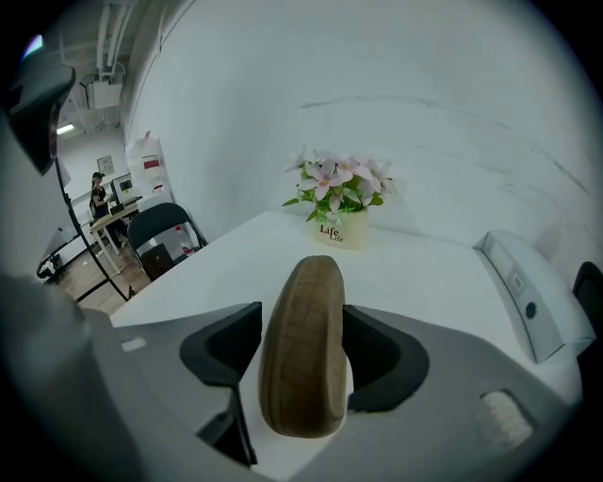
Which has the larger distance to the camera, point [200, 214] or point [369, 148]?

Point [200, 214].

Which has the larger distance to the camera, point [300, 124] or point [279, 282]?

Point [300, 124].

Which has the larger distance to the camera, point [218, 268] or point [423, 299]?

Point [218, 268].

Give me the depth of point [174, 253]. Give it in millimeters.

799 millimeters.

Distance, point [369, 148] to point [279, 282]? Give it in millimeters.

336 millimeters.

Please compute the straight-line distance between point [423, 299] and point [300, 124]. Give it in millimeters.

454 millimeters.

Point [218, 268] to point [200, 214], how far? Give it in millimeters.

733 millimeters.

